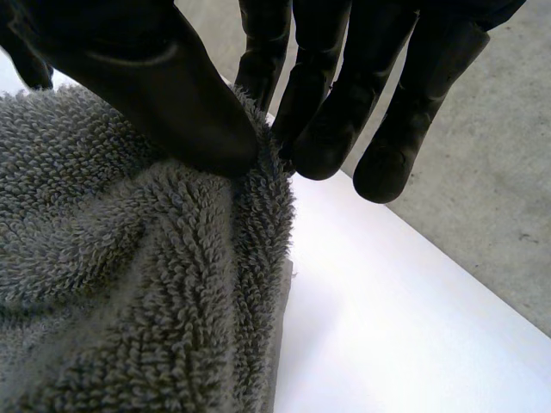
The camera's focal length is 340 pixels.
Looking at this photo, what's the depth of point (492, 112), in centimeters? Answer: 54.9 cm.
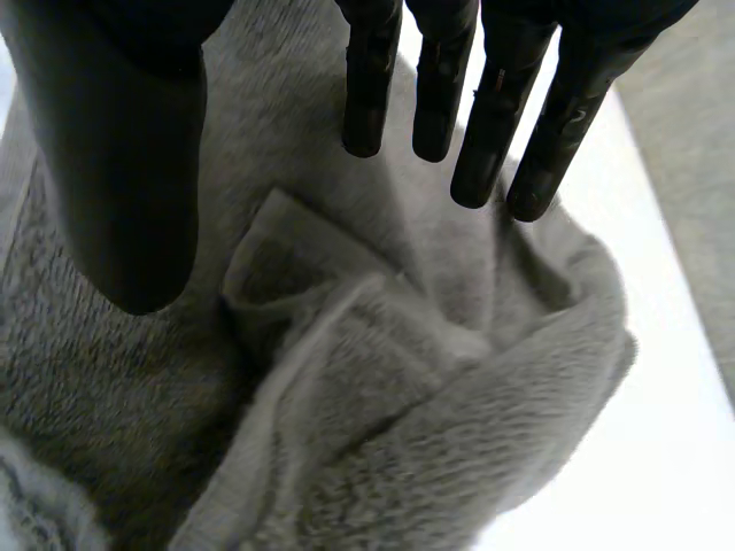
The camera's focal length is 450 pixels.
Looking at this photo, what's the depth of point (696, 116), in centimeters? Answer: 66.3 cm.
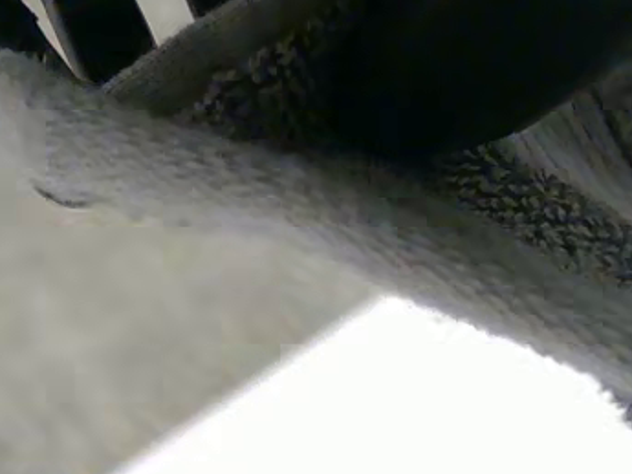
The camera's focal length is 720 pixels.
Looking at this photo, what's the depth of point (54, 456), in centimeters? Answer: 65.2 cm.
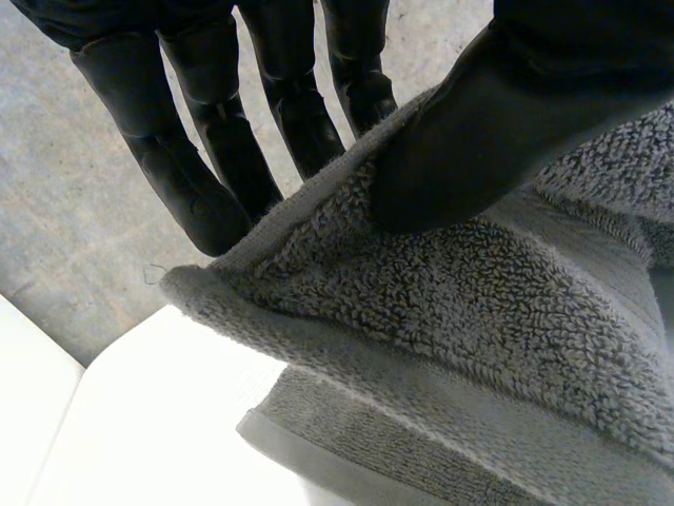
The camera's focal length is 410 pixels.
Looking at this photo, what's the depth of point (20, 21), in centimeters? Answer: 49.3 cm.
